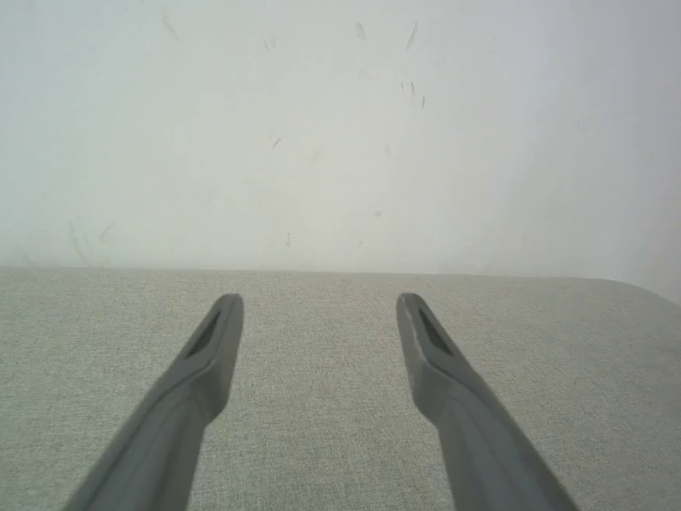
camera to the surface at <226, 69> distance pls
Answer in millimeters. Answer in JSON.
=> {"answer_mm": 401}
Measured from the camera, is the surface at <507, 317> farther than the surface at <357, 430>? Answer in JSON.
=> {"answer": true}
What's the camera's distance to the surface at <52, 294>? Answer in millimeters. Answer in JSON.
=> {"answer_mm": 320}
